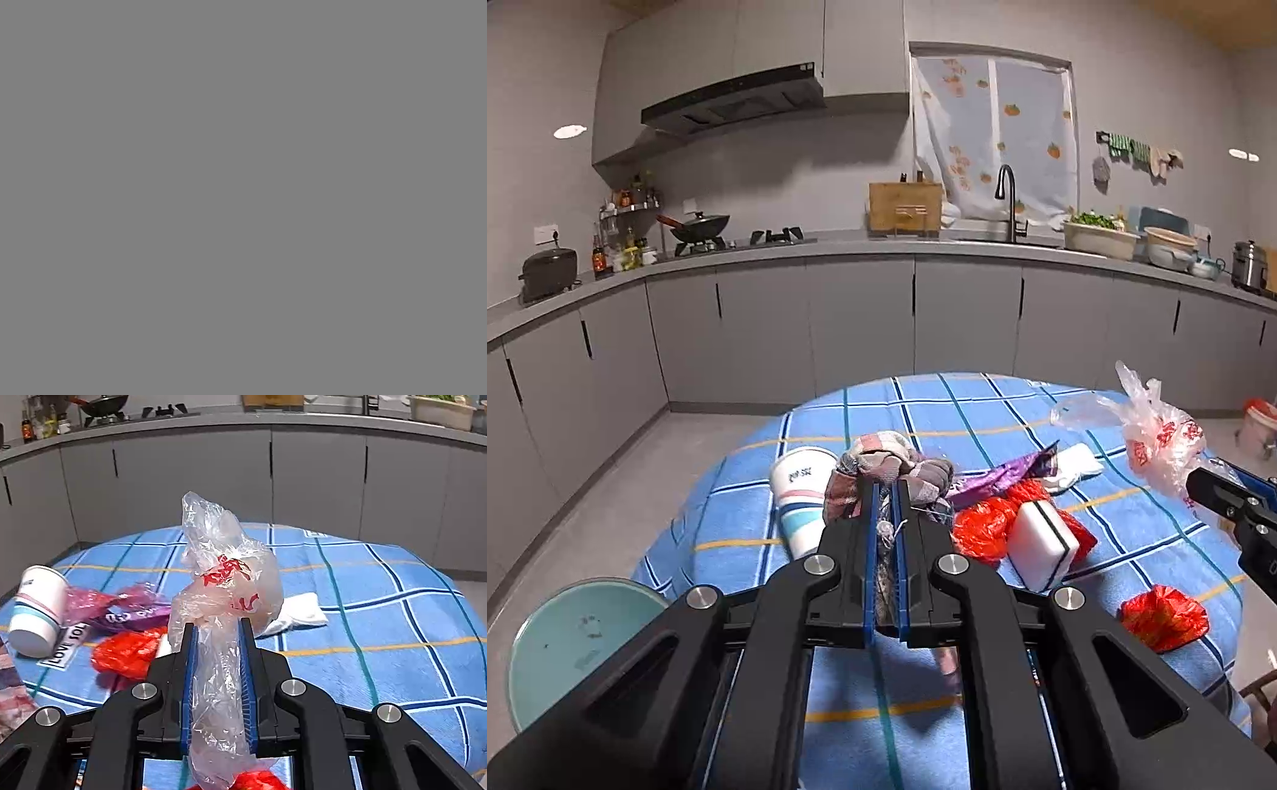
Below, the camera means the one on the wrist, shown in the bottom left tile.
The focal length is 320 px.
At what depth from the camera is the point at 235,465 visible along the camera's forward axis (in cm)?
138.3

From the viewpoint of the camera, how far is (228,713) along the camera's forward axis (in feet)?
0.324

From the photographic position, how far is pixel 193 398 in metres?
1.717

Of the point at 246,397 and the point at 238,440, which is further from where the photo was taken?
the point at 246,397

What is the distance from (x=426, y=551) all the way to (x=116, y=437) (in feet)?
5.625

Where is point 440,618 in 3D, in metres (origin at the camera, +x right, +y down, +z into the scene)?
(0.236, 0.038, 0.324)

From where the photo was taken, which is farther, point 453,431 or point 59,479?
point 59,479

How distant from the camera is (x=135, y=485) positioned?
5.069 ft

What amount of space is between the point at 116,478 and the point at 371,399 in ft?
5.055

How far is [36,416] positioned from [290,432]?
189.7cm

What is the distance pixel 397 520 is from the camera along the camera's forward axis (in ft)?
4.460

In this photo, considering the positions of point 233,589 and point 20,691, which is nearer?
point 233,589

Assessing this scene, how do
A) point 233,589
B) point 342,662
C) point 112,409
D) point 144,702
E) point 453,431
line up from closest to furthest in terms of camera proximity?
point 144,702 → point 233,589 → point 342,662 → point 453,431 → point 112,409

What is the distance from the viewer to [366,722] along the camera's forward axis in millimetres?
74

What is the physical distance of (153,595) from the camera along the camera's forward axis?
0.352 m

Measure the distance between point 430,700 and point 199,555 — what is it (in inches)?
9.47

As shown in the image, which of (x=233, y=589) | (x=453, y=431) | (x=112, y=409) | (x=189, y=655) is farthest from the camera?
(x=112, y=409)

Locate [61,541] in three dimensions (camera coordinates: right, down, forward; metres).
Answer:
(-1.119, -0.294, 1.691)

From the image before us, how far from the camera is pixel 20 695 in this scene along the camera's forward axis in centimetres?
17.2

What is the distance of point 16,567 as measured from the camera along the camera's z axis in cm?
137.6

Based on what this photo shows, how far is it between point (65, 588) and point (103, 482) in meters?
1.511

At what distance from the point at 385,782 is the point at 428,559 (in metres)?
1.665

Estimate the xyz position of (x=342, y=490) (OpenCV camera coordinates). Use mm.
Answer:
(465, -455, 1342)
